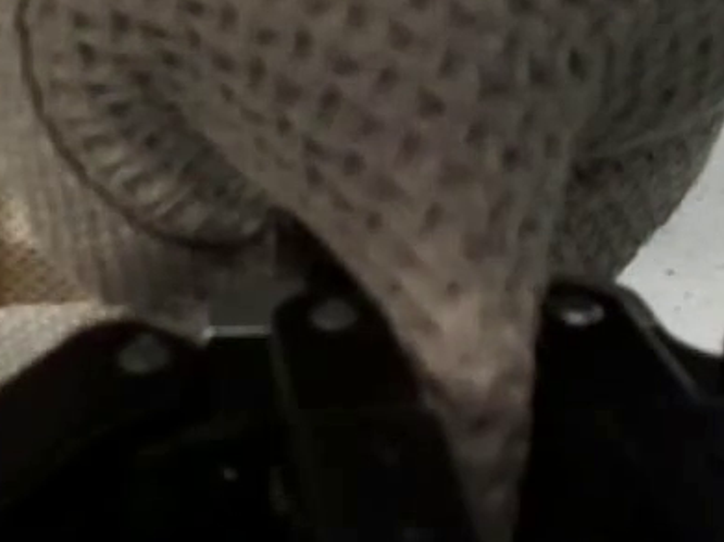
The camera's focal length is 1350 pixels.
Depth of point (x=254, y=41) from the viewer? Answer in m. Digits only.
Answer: 0.125
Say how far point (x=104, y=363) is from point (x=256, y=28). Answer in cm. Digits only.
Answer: 3.4
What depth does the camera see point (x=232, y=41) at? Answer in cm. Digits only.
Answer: 12.5
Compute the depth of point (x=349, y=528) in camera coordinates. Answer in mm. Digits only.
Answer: 93
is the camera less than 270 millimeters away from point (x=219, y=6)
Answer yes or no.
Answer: Yes
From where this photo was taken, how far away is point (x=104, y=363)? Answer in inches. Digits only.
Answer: 4.7
